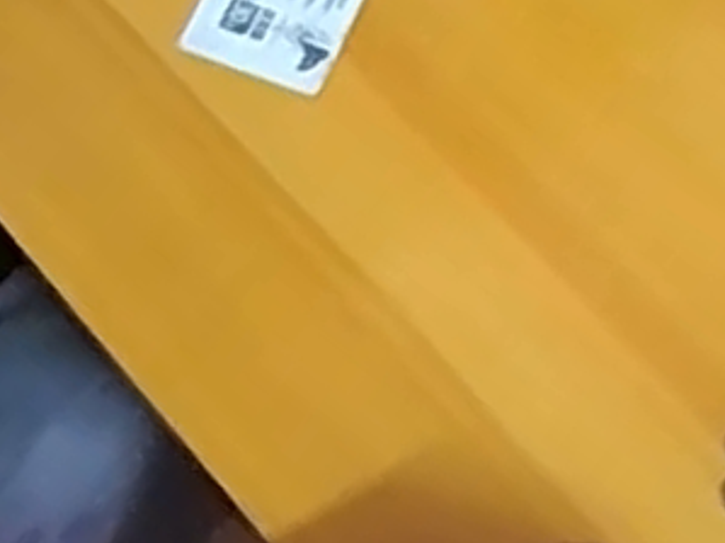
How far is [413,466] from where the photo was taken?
0.45 m

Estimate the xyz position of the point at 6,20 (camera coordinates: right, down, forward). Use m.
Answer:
(-0.116, -0.082, 0.492)

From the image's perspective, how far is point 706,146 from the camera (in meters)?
0.49

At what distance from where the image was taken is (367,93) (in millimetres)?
496

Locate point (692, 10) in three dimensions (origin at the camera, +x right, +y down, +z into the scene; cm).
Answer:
(10.7, -8.5, 51.0)

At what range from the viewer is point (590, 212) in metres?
0.48

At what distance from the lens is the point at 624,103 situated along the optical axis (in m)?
0.50

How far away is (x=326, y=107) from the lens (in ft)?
1.62

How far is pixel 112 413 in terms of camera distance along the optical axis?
1.649 feet

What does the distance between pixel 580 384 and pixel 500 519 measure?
0.05 m

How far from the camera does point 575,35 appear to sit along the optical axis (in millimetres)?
505

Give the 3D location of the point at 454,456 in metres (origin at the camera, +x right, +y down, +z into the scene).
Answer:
(0.027, 0.055, 0.449)

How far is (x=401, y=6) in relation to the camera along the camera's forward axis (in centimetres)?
50.8
